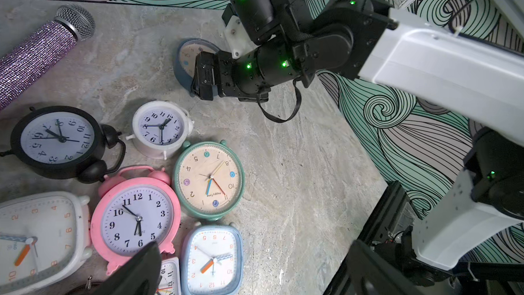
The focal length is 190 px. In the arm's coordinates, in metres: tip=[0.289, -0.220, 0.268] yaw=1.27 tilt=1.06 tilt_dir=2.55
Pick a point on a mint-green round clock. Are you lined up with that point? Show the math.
Mint-green round clock: at (209, 175)
Where the gripper would land if lowered vertically: (177, 252)
Gap right in the picture ≈ 0.030 m
Gap up in the picture ≈ 0.111 m
Picture right, in the arm's axes = (cos(yaw), sin(yaw)) = (cos(1.27), sin(1.27)) = (0.296, 0.955)
Picture up, in the arm's axes = (-sin(yaw), cos(yaw)) = (-0.955, 0.296)
Move = gap right × picture right + gap up × picture up = 0.030 × (0.296, 0.955) + 0.111 × (-0.955, 0.296) = (-0.097, 0.062) m
Target = tip + move = (0.289, -0.220) + (-0.097, 0.062) = (0.192, -0.158) m
Length of the move = √((-0.097)² + 0.062²) = 0.115 m
Lined up (within 0.02 m)? 0.115 ≥ 0.02, so no
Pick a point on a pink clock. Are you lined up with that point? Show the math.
Pink clock: at (138, 212)
Where the gripper would land if lowered vertically: (177, 252)
Gap right in the picture ≈ -0.064 m
Gap up in the picture ≈ 0.045 m
Picture right, in the arm's axes = (cos(yaw), sin(yaw)) = (cos(1.27), sin(1.27)) = (0.296, 0.955)
Picture up, in the arm's axes = (-sin(yaw), cos(yaw)) = (-0.955, 0.296)
Move = gap right × picture right + gap up × picture up = -0.064 × (0.296, 0.955) + 0.045 × (-0.955, 0.296) = (-0.062, -0.048) m
Target = tip + move = (0.289, -0.220) + (-0.062, -0.048) = (0.227, -0.268) m
Length of the move = √((-0.062)² + (-0.048)²) = 0.078 m
Lined up (within 0.02 m)? 0.078 ≥ 0.02, so no
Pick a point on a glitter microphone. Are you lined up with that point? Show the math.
Glitter microphone: at (39, 53)
Where the gripper would land if lowered vertically: (177, 252)
Gap right in the picture ≈ -0.245 m
Gap up in the picture ≈ 0.238 m
Picture right, in the arm's axes = (cos(yaw), sin(yaw)) = (cos(1.27), sin(1.27)) = (0.296, 0.955)
Picture up, in the arm's axes = (-sin(yaw), cos(yaw)) = (-0.955, 0.296)
Move = gap right × picture right + gap up × picture up = -0.245 × (0.296, 0.955) + 0.238 × (-0.955, 0.296) = (-0.300, -0.164) m
Target = tip + move = (0.289, -0.220) + (-0.300, -0.164) = (-0.011, -0.384) m
Length of the move = √((-0.300)² + (-0.164)²) = 0.342 m
Lined up (within 0.02 m)? 0.342 ≥ 0.02, so no
